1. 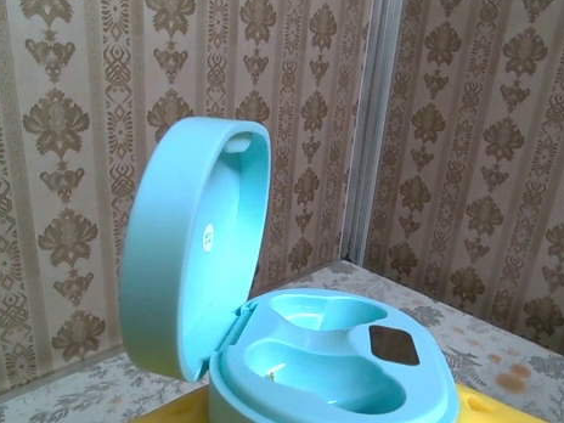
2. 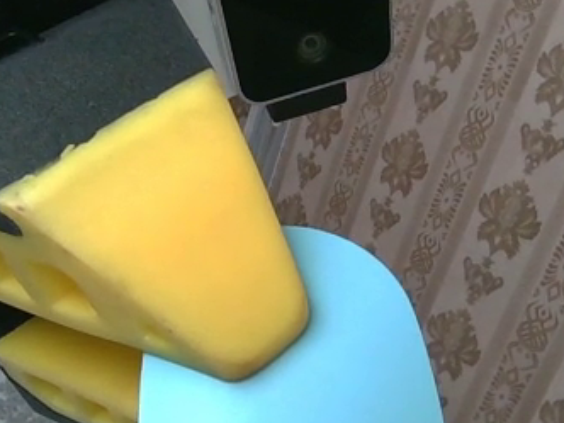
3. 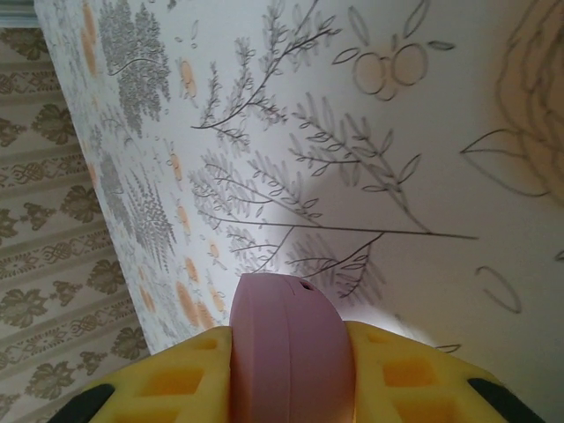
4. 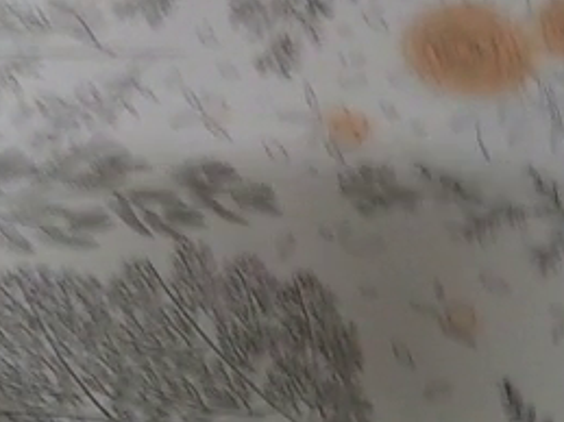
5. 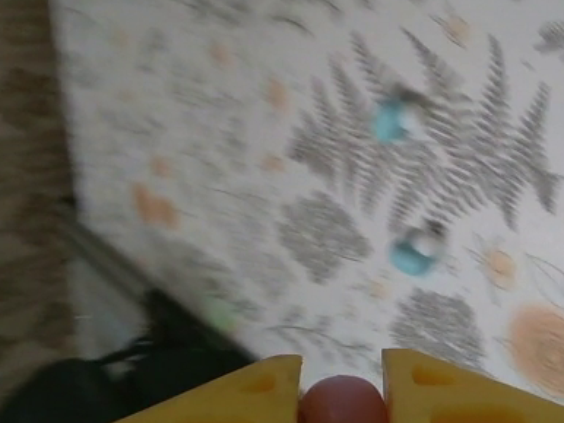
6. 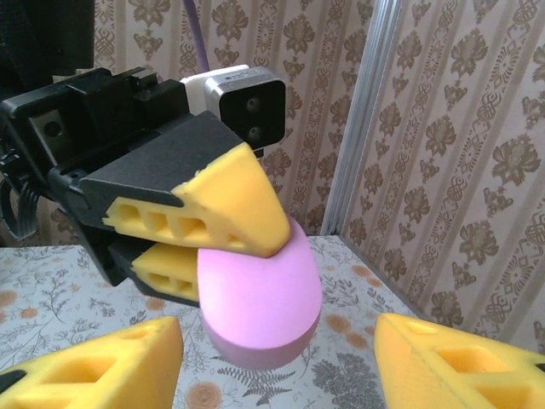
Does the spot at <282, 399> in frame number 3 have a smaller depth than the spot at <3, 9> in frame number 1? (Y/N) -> Y
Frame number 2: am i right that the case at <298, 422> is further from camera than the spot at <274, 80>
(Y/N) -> N
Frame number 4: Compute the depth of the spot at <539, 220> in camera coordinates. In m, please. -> 0.258m
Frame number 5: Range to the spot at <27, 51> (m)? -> 0.608m
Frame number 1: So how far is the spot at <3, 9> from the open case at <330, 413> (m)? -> 0.545m
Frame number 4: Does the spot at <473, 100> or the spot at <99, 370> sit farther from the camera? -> The spot at <473, 100>
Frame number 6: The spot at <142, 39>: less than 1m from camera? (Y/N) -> Y
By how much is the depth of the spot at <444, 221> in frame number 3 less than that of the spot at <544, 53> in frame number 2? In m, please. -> 0.520m
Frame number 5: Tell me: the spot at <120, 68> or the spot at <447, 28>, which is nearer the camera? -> The spot at <447, 28>
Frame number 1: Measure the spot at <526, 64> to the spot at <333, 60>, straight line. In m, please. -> 0.312m
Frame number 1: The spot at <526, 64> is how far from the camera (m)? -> 0.716m
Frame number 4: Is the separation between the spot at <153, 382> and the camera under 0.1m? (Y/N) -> N
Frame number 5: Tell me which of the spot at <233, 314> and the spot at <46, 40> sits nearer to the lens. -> The spot at <233, 314>
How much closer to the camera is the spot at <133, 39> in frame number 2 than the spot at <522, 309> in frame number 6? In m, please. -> 0.355m
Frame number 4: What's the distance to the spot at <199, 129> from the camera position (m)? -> 0.265m
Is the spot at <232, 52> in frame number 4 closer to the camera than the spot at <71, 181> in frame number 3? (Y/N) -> Y
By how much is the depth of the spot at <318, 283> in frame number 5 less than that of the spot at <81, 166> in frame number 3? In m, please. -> 0.270m
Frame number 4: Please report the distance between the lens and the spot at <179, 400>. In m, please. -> 0.225m
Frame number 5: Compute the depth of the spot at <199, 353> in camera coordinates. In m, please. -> 0.446m
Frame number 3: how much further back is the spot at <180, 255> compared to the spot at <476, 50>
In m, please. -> 0.196m
